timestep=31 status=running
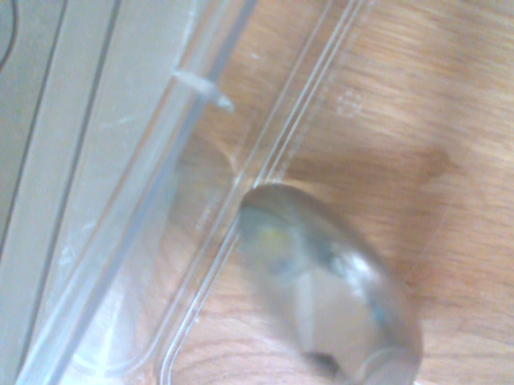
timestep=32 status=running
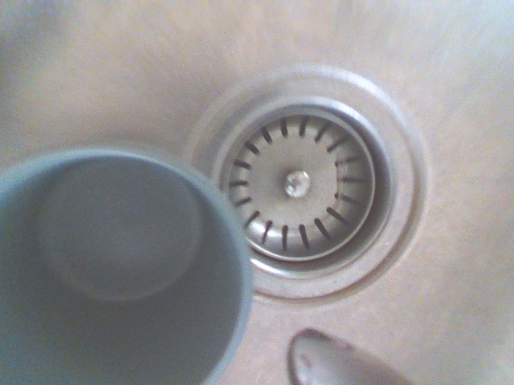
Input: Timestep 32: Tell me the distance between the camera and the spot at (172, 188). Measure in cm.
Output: The depth is 23.5 cm.
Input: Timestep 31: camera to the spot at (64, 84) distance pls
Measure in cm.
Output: Looks like 35.8 cm.
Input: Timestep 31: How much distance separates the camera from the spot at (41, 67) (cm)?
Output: Maybe 35.8 cm.
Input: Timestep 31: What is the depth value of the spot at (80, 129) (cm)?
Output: Approximately 35.9 cm.
